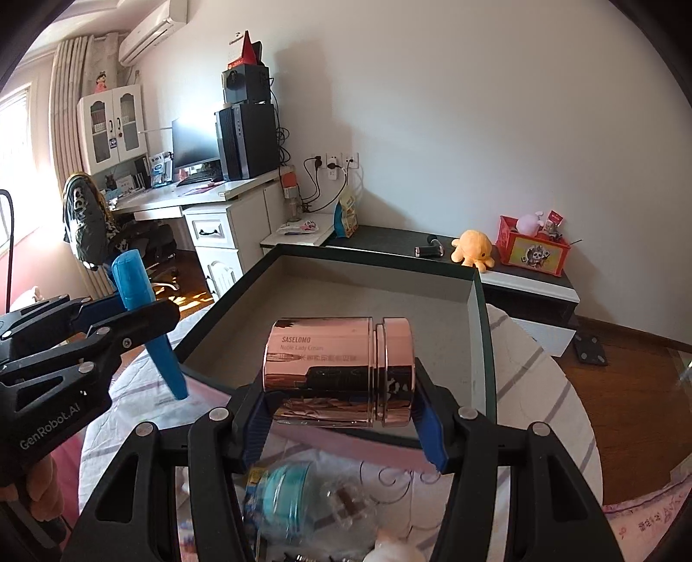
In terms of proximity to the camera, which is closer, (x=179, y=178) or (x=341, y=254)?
(x=341, y=254)

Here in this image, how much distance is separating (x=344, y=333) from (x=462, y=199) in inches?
49.73

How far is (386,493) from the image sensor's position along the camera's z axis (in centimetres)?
15.9

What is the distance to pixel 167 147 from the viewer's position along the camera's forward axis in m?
1.512

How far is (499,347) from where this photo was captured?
0.265 m

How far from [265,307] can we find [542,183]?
1312mm

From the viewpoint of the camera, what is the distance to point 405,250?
1.115 meters

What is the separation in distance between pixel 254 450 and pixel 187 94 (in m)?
2.100

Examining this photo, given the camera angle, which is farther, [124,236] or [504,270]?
[124,236]

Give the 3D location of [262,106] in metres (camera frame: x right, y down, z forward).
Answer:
(-0.374, -0.904, 0.992)

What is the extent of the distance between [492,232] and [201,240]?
1.405 m

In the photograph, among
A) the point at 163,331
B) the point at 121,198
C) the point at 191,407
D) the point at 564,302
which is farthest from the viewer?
the point at 121,198

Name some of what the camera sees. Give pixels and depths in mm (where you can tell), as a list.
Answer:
- teal-capped clear bottle (286, 497)
- rose-gold cream jar (342, 372): 91 mm

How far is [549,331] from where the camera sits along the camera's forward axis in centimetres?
89.9

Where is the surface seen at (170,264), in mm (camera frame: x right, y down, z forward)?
(-1355, -253, 1797)

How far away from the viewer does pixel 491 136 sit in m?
0.900

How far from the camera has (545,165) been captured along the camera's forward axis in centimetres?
85.7

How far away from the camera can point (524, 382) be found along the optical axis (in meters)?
0.221
